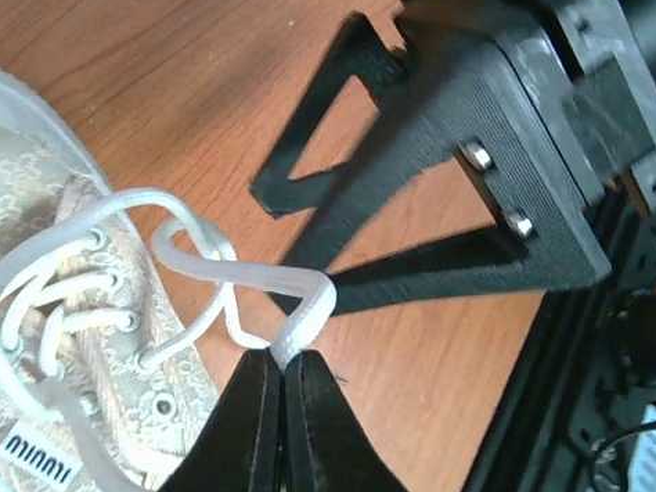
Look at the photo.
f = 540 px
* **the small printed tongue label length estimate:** 1 inch
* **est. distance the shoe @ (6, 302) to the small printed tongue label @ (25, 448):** 2 inches
